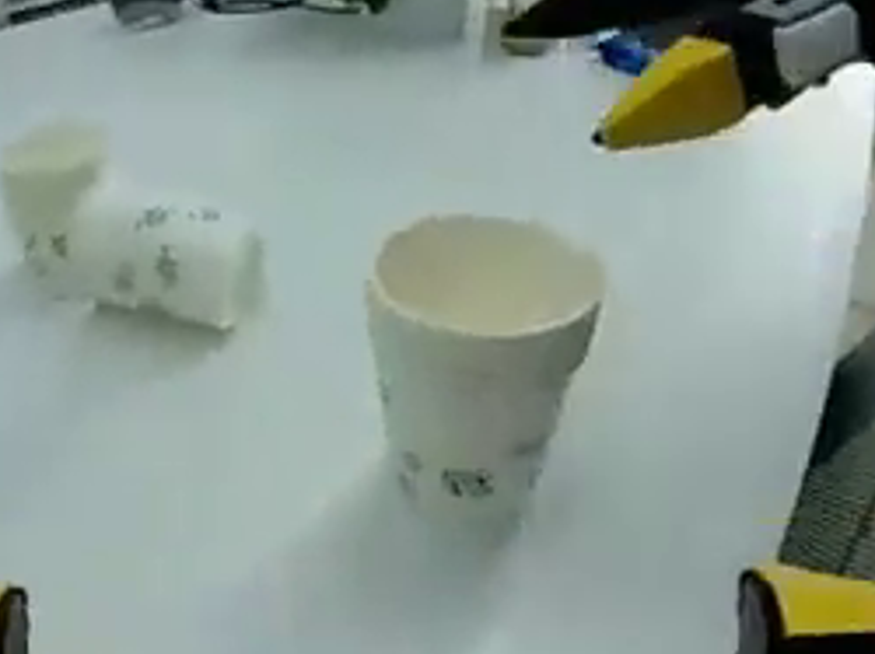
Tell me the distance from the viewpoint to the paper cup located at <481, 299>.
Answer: 26.3 cm or so.
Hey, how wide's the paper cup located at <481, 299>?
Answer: Something like 5.8 cm.
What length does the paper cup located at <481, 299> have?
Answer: Around 10.9 cm, longest side.
